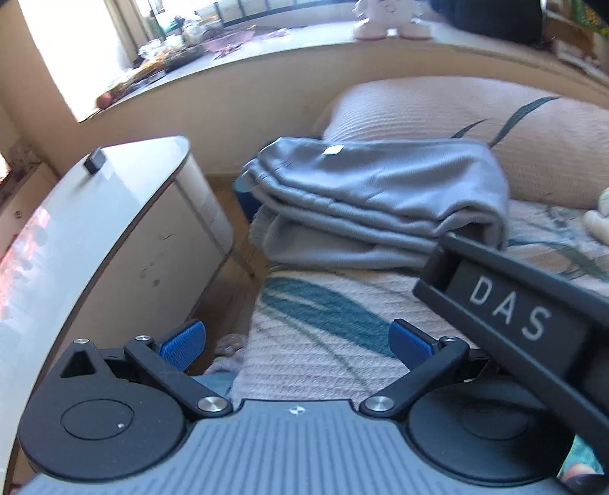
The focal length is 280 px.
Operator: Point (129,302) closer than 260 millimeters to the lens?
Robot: No
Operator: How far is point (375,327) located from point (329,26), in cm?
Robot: 101.0
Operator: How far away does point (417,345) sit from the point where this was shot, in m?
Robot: 0.107
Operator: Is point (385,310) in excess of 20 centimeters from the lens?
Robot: Yes
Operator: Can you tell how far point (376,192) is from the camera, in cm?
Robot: 30.2
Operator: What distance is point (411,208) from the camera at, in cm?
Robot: 27.9
